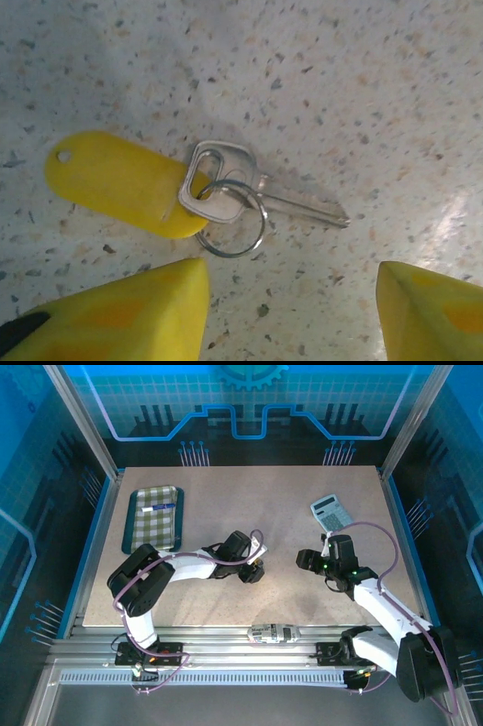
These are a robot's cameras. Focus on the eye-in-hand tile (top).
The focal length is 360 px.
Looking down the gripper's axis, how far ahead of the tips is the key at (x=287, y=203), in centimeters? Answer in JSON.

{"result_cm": 2.3}

